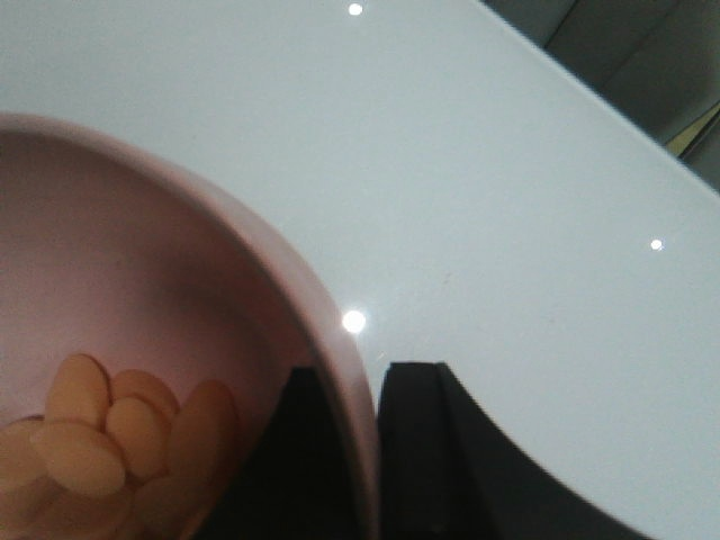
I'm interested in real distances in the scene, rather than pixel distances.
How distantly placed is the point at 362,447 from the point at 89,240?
0.084 metres

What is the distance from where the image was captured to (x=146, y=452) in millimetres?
141

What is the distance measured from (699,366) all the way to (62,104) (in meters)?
0.512

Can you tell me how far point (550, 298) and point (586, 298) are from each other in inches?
1.19

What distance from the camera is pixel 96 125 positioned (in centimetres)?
41.5

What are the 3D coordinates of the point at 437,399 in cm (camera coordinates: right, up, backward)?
(1.3, -2.5, -9.8)

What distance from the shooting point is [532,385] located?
0.374 meters

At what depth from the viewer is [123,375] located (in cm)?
15.0

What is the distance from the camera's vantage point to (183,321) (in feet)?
0.469

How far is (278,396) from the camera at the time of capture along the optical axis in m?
0.137

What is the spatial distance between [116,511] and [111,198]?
3.07 inches

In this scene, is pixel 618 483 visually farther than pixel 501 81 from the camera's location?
No

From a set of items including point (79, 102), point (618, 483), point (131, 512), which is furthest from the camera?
point (79, 102)

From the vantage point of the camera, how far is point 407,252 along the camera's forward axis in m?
0.410

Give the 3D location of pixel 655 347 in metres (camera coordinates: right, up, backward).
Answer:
(0.215, -0.065, -0.409)

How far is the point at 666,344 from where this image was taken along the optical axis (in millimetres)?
413

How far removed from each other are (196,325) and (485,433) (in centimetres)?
8.6

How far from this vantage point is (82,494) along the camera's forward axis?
0.135 metres

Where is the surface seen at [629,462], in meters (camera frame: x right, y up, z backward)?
(0.171, -0.132, -0.359)

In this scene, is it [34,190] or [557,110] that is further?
[557,110]

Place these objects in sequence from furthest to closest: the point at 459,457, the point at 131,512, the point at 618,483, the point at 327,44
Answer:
the point at 327,44, the point at 618,483, the point at 131,512, the point at 459,457
